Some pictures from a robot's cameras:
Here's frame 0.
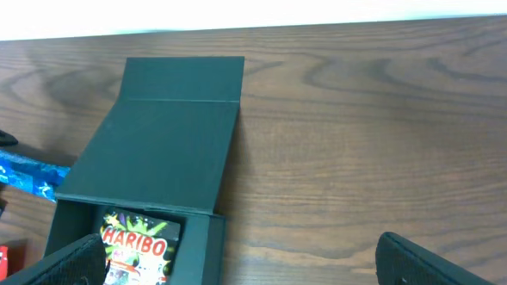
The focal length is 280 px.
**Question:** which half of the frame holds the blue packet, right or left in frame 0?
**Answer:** left

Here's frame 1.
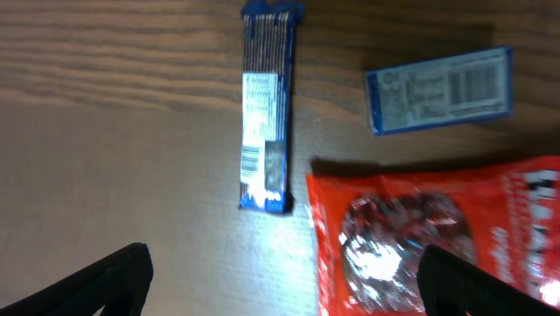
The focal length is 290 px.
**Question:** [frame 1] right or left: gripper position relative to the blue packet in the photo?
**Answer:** left

